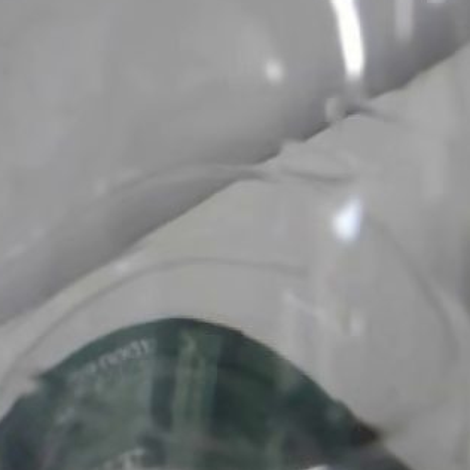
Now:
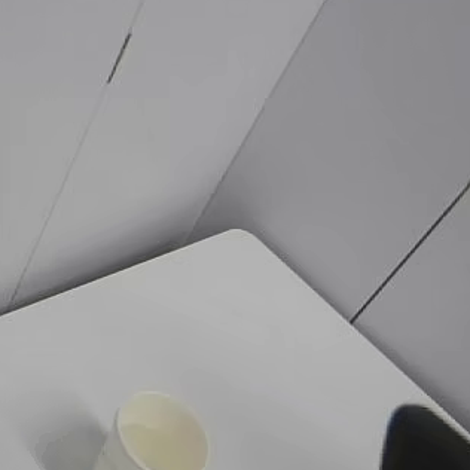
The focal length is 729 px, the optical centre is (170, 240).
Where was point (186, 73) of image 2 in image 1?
out of view
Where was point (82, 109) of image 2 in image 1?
out of view
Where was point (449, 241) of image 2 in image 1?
out of view
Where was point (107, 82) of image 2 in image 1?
out of view
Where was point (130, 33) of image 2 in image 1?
out of view
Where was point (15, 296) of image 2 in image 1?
[307, 125]
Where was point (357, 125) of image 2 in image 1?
out of view
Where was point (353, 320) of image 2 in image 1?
out of view
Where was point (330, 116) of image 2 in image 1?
out of view
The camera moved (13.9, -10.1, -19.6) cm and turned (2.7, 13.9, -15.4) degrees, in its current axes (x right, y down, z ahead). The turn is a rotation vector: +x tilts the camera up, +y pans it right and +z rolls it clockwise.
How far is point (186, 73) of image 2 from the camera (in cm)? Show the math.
Match in image 1: out of view, so can't triangulate
Depth ≈ 68.7 cm
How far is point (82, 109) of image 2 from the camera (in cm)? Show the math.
Match in image 1: out of view, so can't triangulate
Depth ≈ 58.7 cm
